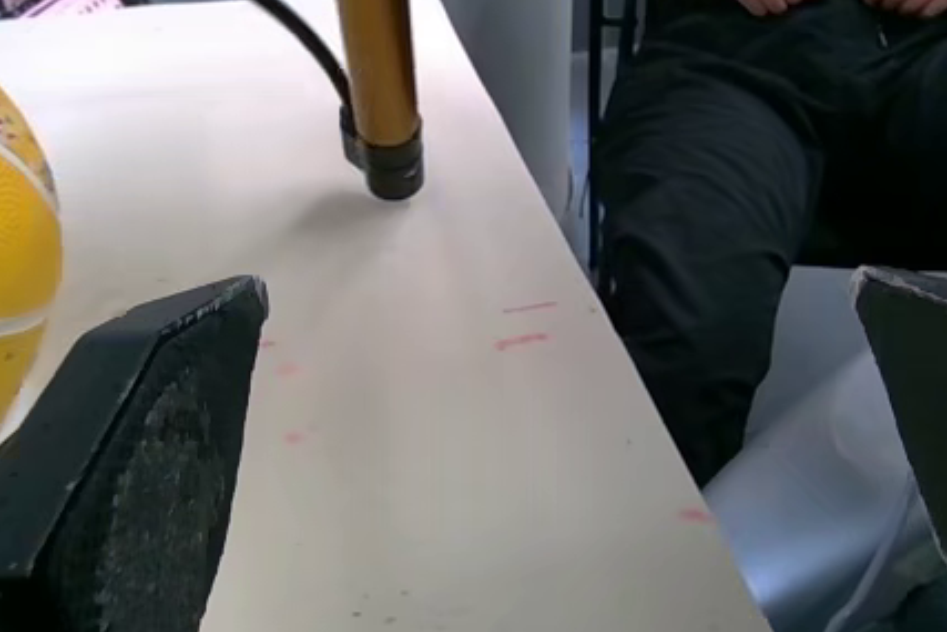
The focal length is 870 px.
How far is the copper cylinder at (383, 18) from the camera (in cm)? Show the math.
True size ≈ 2.7 cm
Edge pixels: (342, 24), (408, 16)
Size in pixels = √((408 - 342)² + (24 - 16)²) = 66 px
Depth = focal length · true size / size in pixels = 870 · 2.7 / 66 = 35.6 cm
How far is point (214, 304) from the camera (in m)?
0.086
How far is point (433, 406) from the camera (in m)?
0.303
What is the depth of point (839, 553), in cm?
39.9
